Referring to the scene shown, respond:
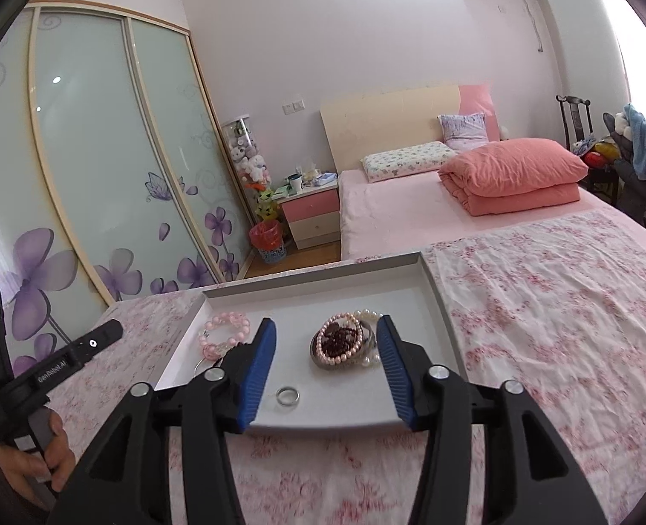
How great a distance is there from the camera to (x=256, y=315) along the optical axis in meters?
0.342

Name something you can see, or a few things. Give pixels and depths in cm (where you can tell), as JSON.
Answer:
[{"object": "pink bead bracelet", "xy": [225, 334]}, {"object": "silver ring", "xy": [288, 396]}, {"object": "grey tray", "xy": [310, 274], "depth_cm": 34.3}, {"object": "pink floral cloth", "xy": [561, 321]}]

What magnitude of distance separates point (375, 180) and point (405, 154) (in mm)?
317

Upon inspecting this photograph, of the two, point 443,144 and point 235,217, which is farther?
point 235,217

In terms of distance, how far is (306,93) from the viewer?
1.780 meters

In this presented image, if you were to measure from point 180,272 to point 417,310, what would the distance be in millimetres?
1417

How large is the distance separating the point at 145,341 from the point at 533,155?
55.89 inches

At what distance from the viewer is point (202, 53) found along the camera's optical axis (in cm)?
156.6

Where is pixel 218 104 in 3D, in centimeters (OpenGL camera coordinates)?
(-90.6, 134.9, -183.6)

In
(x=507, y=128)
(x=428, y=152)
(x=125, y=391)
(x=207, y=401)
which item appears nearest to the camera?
(x=207, y=401)

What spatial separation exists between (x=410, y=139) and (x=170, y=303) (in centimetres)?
199.5

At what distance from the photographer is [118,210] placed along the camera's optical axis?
95.4 centimetres

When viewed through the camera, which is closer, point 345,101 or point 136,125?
point 136,125

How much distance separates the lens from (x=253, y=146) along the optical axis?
186.4cm

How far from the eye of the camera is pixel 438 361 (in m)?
0.208

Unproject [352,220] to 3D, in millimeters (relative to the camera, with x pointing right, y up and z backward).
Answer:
(142, 206, -1264)

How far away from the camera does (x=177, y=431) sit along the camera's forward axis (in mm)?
207

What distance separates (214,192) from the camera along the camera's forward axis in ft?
5.935
